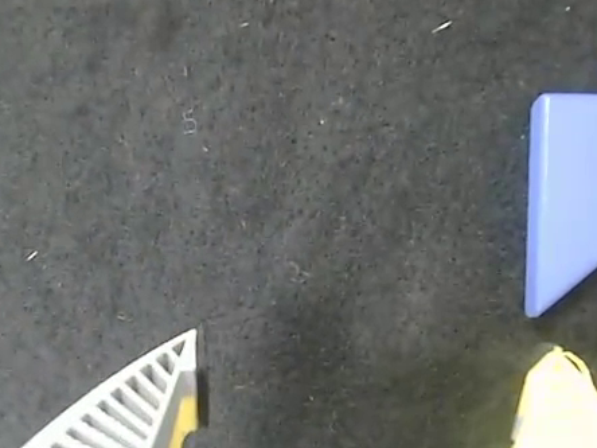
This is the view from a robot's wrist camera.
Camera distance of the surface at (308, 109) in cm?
14.7 centimetres
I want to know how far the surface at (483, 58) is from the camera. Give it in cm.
14.8 centimetres
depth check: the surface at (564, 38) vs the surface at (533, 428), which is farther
The surface at (564, 38)
